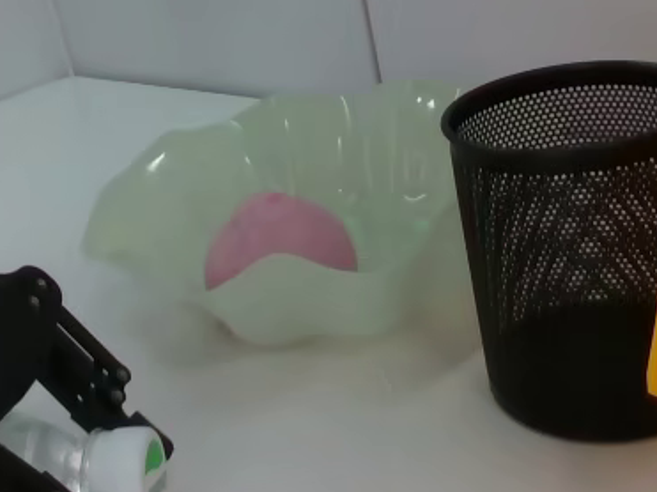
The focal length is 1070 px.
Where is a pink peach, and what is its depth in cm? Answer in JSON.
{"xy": [273, 239], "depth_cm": 45.3}
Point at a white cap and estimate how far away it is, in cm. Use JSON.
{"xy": [137, 468], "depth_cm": 33.7}
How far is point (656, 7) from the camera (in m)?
0.547
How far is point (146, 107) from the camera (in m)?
0.853
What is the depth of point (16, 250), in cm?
62.3
